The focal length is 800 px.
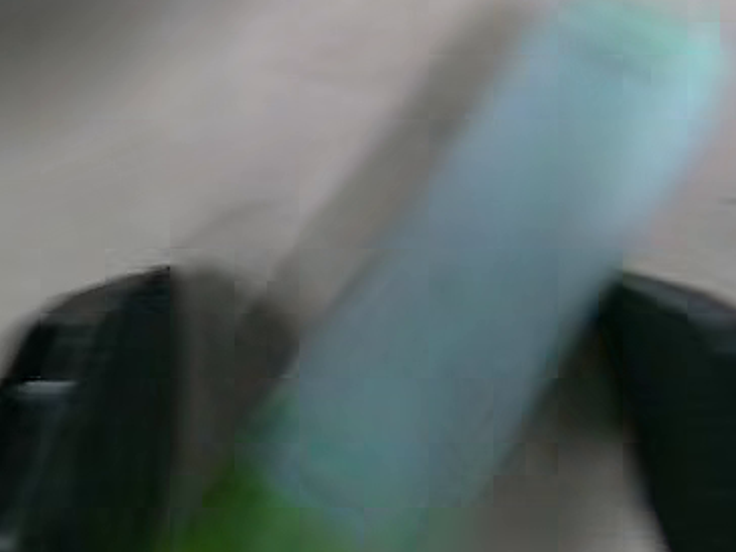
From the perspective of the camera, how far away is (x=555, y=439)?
0.095 m

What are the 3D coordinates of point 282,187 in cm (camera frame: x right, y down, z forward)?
(-1.2, -1.3, 11.2)

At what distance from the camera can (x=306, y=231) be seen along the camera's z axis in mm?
110

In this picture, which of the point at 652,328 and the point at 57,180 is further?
the point at 57,180

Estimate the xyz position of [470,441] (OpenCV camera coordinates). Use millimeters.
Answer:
(10, 17, 84)

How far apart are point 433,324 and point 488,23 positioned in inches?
2.23

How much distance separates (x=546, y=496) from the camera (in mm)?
92

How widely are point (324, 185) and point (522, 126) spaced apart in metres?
0.028

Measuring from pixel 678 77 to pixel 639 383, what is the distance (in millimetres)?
43

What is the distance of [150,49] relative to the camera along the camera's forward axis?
0.121 m

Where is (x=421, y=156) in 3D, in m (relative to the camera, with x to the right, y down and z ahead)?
(0.007, -0.017, 0.113)

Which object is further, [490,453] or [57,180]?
[57,180]

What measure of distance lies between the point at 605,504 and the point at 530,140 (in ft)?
0.142

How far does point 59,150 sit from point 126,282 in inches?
1.51

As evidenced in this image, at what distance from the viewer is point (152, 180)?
0.369 ft

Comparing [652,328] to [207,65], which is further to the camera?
[207,65]

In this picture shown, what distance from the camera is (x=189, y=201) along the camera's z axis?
111 mm

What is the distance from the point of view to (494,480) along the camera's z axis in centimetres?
9.3

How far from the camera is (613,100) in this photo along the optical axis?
0.103m

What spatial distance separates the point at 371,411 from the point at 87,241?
0.050 m

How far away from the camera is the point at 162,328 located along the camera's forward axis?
3.65 inches
